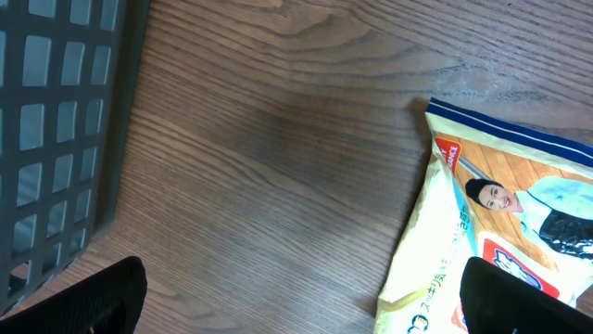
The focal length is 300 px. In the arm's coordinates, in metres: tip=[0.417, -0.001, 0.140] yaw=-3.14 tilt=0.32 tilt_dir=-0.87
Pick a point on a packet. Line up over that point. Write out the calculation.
Packet: pixel (503, 209)
Going straight down, the gripper lands at: (335, 172)
Offset right in the image ≈ 0.119 m
Offset up in the image ≈ -0.018 m
Image right, in the arm's axes = (cos(yaw), sin(yaw)) = (cos(-3.14), sin(-3.14)) = (-1.000, -0.002)
Image up, in the arm's axes = (-sin(yaw), cos(yaw)) = (0.002, -1.000)
Move = offset right × image right + offset up × image up = 0.119 × (-1.000, -0.002) + (-0.018) × (0.002, -1.000) = (-0.119, 0.018) m
New position = tip + move = (0.417, -0.001) + (-0.119, 0.018) = (0.298, 0.017) m
Distance to move = √((-0.119)² + 0.018²) = 0.120 m
Lined up to begin with (within 0.02 m)? 0.120 ≥ 0.02, so no
